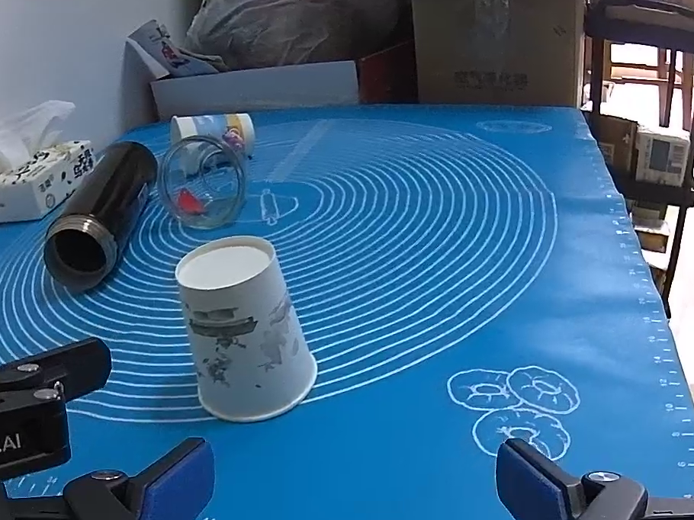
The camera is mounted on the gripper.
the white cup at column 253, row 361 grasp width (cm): 5.5
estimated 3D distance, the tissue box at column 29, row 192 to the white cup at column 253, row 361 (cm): 44.9
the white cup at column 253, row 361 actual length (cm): 9.6
